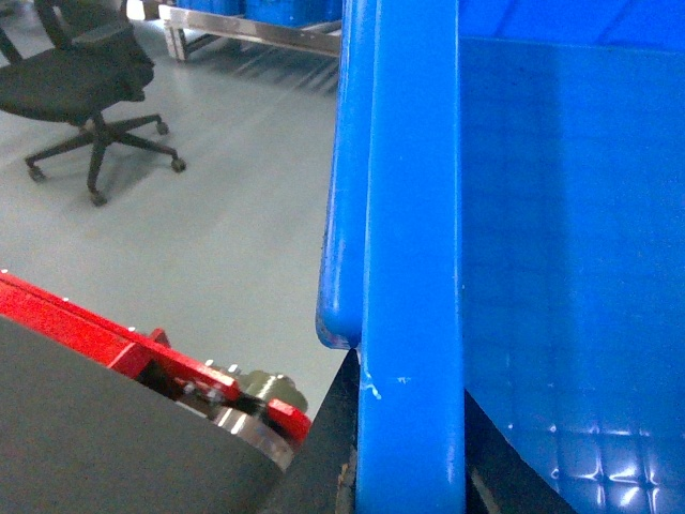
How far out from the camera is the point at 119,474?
32.5 cm

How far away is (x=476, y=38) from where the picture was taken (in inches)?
10.83

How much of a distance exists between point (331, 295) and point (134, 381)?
361 mm

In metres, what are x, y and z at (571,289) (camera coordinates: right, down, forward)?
(0.121, 0.013, 0.238)

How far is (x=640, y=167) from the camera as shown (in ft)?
0.853

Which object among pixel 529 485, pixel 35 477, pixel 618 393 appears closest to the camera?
pixel 529 485

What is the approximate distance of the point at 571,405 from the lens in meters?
0.221

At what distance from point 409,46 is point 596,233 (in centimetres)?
21.4

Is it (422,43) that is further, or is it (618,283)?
(618,283)

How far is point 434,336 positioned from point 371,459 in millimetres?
20

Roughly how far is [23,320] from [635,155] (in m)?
0.527

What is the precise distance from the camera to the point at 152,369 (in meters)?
0.410

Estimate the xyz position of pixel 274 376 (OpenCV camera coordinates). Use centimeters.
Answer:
(-7.3, 10.3, 40.7)

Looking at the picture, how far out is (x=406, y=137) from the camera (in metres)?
0.075

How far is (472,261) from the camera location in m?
0.242

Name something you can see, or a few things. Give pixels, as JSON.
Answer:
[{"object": "brushed-steel rack", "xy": [258, 38]}, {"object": "black office chair", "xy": [79, 75]}]

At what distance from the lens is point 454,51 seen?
79mm

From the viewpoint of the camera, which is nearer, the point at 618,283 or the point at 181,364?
the point at 618,283
